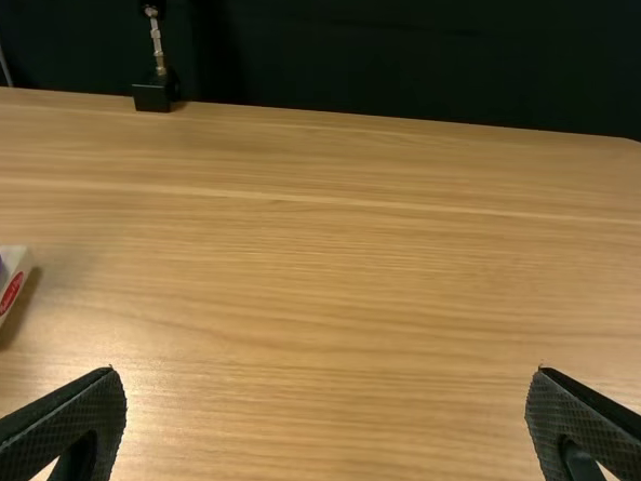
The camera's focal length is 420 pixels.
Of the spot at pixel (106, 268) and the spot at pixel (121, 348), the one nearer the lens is the spot at pixel (121, 348).
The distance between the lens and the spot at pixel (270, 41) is 26.4 in.
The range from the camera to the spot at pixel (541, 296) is 13.0 in.
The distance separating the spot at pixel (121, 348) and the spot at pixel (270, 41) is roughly 22.2 in.
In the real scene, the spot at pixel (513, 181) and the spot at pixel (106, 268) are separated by 16.8 in, point to point.
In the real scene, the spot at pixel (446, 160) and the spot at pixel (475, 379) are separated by 12.2 in, point to point.
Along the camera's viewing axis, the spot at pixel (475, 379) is 10.5 in out.
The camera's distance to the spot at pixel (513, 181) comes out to 18.9 in.
